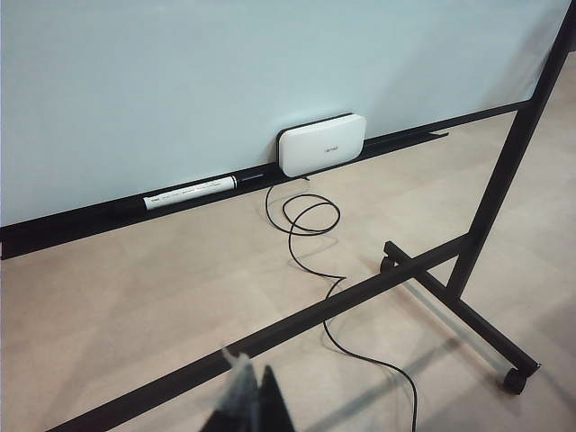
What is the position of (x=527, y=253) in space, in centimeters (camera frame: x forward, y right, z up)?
(148.8, 84.0, -13.1)

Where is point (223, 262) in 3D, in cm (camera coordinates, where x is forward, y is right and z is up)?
(135.7, -24.0, -15.1)

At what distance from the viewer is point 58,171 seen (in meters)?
0.395

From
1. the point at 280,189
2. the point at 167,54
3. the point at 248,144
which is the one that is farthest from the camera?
the point at 280,189

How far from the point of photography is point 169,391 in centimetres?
65.8

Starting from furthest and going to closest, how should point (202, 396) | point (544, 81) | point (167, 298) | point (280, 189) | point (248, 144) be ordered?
point (280, 189)
point (167, 298)
point (202, 396)
point (544, 81)
point (248, 144)

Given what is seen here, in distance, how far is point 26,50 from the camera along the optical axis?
13.02 inches

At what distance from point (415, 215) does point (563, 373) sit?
0.728 m

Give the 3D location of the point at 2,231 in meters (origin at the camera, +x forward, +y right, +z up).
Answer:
(0.396, -0.284, -0.014)

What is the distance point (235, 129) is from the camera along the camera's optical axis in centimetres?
47.4

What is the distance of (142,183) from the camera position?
448 millimetres

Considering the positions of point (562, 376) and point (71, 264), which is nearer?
point (562, 376)

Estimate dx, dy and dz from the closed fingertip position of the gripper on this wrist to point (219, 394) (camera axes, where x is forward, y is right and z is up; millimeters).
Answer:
(899, -176, -392)

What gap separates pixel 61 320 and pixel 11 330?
0.125 meters

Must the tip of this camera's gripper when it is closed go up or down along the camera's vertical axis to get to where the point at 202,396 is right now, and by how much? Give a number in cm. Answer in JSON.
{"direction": "down", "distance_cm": 39.4}

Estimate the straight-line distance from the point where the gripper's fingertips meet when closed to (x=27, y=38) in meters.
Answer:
0.359

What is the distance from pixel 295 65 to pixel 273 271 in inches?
36.93

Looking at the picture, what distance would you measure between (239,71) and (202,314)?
89.0 cm

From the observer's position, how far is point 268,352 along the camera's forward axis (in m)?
1.094

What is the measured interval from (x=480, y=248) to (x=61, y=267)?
48.87 inches

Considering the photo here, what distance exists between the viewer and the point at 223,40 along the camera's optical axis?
412 mm

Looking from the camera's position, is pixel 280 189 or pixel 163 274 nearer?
pixel 163 274

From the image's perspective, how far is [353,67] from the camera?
518 mm

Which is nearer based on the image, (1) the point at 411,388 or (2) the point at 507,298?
(1) the point at 411,388

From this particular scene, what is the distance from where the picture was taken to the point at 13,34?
320 millimetres

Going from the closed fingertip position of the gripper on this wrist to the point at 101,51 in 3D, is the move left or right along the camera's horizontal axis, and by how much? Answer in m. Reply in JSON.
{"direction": "left", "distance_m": 0.161}

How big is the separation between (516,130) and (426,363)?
24.65 inches
